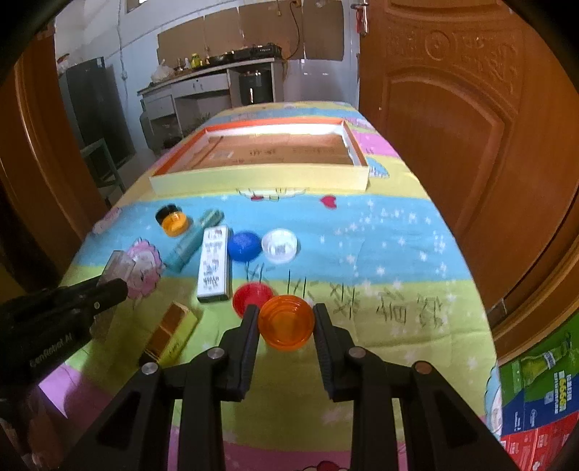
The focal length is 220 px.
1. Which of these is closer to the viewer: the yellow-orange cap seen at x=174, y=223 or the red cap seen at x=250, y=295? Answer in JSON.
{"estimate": "red cap"}
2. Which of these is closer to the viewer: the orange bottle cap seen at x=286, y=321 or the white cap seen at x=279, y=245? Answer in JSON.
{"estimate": "orange bottle cap"}
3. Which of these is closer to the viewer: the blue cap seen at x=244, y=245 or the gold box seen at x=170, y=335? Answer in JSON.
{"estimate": "gold box"}
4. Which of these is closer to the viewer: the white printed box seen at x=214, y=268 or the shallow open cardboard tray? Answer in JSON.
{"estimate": "white printed box"}
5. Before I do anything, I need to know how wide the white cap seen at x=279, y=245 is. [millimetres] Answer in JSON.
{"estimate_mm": 32}
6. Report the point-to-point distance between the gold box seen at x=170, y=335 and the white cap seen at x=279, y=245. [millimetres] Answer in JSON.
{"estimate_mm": 115}
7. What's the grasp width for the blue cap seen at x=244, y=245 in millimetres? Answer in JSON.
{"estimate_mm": 30}
